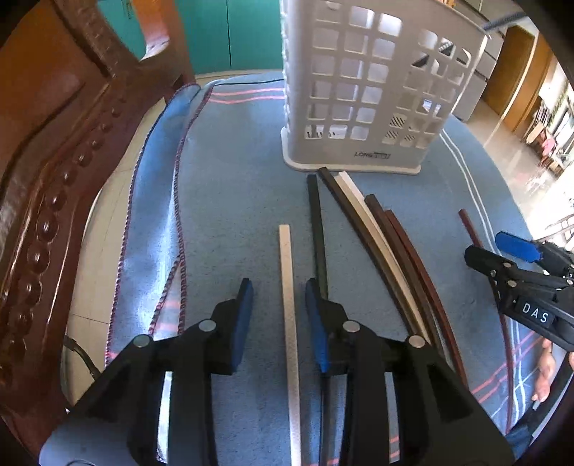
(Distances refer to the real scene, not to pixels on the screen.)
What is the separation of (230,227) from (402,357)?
120 mm

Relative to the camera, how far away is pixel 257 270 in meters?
0.13

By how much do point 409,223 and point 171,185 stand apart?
186 millimetres

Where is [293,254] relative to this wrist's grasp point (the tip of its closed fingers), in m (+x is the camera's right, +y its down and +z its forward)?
(0.010, -0.021, 0.002)

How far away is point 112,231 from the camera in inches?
28.15

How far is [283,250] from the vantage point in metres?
0.13

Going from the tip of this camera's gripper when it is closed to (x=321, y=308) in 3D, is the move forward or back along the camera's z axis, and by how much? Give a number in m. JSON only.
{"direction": "back", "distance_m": 0.040}

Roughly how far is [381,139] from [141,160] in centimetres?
18.8

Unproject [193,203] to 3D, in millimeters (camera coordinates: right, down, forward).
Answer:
(-59, -20, 147)

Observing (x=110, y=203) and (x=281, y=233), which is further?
(x=110, y=203)

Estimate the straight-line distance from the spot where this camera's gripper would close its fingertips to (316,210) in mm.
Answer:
58

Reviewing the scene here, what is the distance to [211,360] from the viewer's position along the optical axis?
6.2 cm

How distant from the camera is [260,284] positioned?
123 millimetres

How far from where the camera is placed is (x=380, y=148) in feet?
0.49

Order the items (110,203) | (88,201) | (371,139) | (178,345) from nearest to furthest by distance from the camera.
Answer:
(178,345) → (88,201) → (371,139) → (110,203)

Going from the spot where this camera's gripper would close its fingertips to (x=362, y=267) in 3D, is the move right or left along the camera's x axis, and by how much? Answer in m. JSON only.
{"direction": "right", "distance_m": 0.054}

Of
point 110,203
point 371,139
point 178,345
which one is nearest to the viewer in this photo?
point 178,345

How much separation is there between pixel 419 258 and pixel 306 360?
10.0cm

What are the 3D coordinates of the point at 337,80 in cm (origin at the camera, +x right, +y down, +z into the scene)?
(3.5, -8.7, 10.3)

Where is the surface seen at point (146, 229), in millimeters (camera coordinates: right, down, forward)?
(-90, -1, 134)

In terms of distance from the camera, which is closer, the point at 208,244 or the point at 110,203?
the point at 208,244

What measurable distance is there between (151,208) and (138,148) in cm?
104.3

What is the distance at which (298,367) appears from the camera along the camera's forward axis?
0.10 meters

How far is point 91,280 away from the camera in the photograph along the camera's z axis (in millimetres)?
607

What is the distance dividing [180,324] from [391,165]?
0.20m

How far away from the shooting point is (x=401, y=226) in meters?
0.15

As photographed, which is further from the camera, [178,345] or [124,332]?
[124,332]
